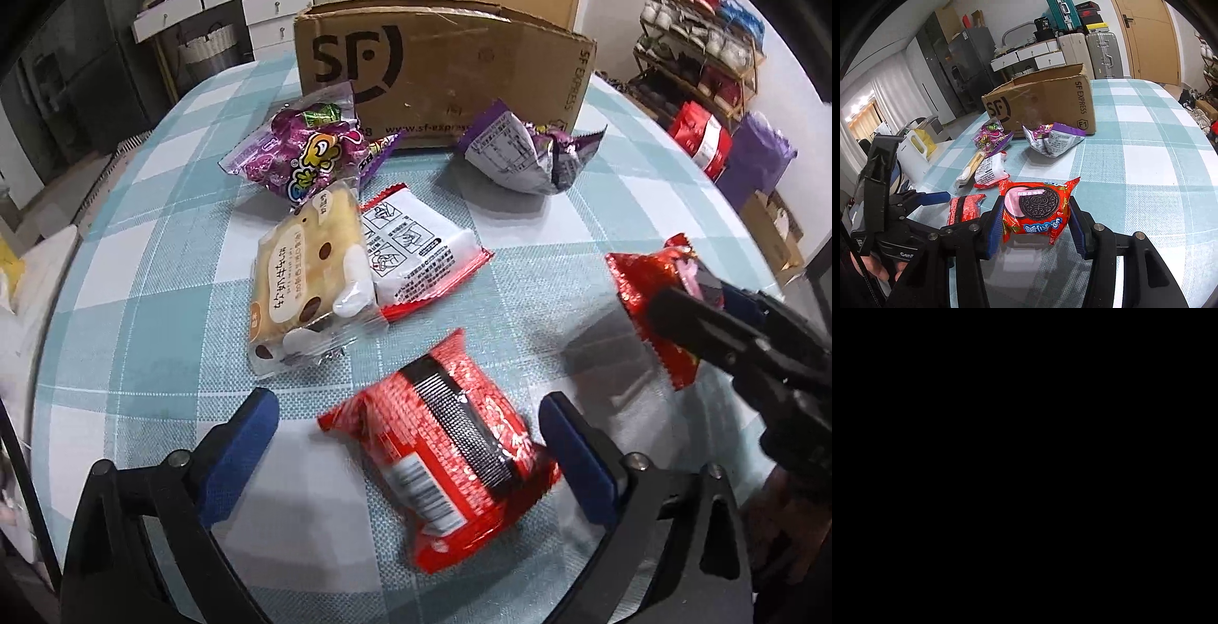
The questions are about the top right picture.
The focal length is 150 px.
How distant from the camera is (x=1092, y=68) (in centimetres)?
129.3

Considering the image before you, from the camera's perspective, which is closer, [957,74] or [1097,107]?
[1097,107]

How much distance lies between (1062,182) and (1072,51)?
168.4cm

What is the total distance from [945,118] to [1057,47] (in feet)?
8.971

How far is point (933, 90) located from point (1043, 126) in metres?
3.305

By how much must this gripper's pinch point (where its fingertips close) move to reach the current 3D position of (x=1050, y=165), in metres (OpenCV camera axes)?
(0.020, -0.035, 0.083)

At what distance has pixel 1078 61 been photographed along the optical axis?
129.1 cm

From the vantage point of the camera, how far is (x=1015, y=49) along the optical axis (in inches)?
56.73

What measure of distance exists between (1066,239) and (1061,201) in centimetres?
5.4

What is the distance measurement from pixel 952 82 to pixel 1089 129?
2774 millimetres

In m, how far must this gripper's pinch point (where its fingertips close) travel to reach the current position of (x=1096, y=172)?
0.093

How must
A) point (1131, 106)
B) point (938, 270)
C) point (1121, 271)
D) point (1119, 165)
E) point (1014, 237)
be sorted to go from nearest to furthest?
point (938, 270)
point (1121, 271)
point (1014, 237)
point (1119, 165)
point (1131, 106)

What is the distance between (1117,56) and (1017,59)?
3.888 feet

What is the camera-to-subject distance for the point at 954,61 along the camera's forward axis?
5.304ft

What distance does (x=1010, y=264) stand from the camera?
0.404 ft

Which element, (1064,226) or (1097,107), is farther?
(1097,107)

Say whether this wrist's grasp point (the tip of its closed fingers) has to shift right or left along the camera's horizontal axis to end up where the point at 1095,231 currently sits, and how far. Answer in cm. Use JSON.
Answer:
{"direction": "right", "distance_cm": 3.2}

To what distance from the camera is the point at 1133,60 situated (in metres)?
1.297

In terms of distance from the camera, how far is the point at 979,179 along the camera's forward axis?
8.21 inches

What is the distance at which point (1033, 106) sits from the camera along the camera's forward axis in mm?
224

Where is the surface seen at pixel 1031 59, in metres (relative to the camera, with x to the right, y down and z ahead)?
(-0.063, -1.616, 1.831)

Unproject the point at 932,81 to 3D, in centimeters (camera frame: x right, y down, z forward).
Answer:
(-212.3, -169.3, 201.1)

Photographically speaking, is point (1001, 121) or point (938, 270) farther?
point (1001, 121)

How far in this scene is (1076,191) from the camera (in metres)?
0.166

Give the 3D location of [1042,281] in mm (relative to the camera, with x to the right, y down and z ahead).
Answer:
(6, 109, 103)

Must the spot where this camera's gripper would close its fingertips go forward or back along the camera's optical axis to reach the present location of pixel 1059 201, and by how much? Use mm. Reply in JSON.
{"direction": "back", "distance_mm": 26}

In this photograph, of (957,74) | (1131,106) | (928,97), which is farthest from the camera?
(928,97)
